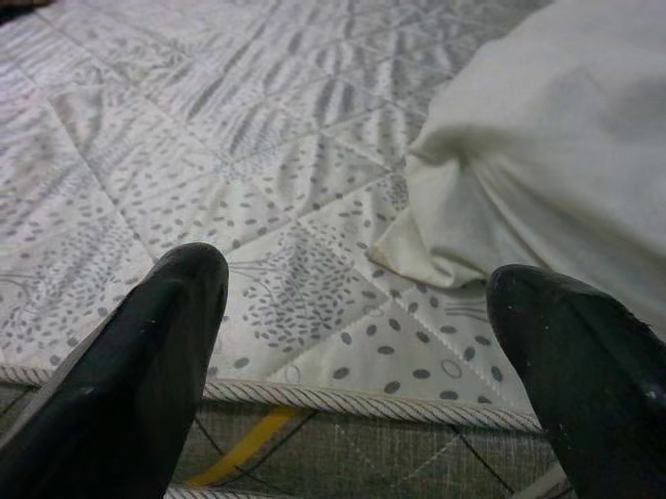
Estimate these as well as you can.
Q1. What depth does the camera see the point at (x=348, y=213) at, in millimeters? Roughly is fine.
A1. 322 mm

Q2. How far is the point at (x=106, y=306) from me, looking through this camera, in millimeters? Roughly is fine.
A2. 269 mm

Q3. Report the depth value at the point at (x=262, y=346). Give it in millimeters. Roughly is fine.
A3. 241 mm

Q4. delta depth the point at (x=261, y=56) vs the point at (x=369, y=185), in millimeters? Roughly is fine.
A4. 228 mm

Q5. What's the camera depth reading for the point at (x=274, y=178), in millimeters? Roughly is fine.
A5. 361 mm

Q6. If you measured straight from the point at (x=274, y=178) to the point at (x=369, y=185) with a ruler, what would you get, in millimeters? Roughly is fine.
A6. 82 mm

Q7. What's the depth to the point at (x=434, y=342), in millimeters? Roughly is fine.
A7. 238 mm

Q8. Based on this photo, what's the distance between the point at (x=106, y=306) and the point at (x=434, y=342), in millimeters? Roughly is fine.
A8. 206 mm

